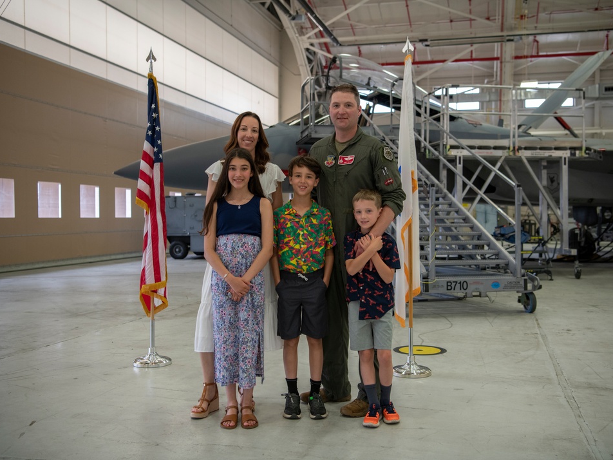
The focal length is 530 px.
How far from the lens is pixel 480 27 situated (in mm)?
21358

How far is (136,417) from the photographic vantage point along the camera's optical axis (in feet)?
10.5

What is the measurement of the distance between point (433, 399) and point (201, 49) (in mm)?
17962

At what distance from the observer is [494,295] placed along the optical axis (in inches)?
335

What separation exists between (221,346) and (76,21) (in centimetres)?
1281

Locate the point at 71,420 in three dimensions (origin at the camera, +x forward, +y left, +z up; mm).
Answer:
(3119, 1388, -1125)

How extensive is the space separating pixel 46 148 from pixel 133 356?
991 cm

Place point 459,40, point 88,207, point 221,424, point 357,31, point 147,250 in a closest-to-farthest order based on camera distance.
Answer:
point 221,424, point 147,250, point 88,207, point 459,40, point 357,31

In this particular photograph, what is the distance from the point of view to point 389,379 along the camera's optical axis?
124 inches

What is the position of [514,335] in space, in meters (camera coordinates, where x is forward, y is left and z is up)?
(5.48, -2.15, -1.09)

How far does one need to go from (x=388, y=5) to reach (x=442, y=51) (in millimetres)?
5358

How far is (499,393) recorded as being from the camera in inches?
142

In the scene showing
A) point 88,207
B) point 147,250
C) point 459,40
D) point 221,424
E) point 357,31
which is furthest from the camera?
point 357,31

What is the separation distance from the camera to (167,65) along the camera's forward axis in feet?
56.4

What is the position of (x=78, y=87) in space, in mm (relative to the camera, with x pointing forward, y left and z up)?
(13638, 5884, 3686)

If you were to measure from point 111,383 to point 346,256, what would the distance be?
2.05 metres

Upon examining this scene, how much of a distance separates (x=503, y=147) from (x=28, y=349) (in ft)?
27.7

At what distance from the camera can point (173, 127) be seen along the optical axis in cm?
1782

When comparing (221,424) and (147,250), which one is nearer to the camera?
(221,424)

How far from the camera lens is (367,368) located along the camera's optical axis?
10.2 feet

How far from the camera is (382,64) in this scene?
82.3 feet

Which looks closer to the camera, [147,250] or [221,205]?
[221,205]
